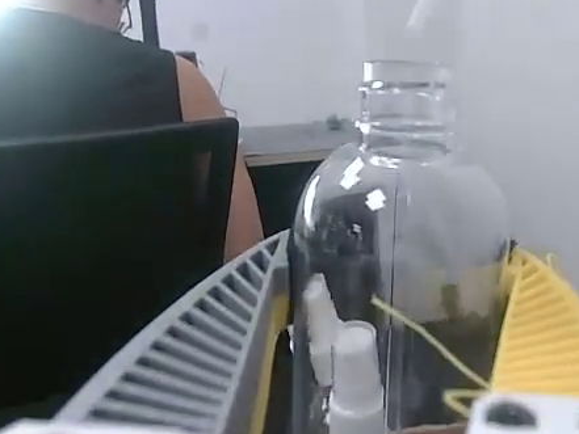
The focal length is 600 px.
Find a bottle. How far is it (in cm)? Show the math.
Location: (402, 224)
Edges: (290, 259), (503, 258)
Size in the image = sqrt((503 - 290)^2 + (259 - 258)^2) = 213 px
Real size ≈ 4.2 cm
Distance from the camera = focal length * real size / size in the image = 600 * 4.2 / 213 = 11.8 cm
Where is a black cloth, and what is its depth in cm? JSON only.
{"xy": [46, 74], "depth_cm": 68.7}
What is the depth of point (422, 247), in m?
0.110
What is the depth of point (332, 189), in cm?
11.6
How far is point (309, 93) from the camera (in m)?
2.092
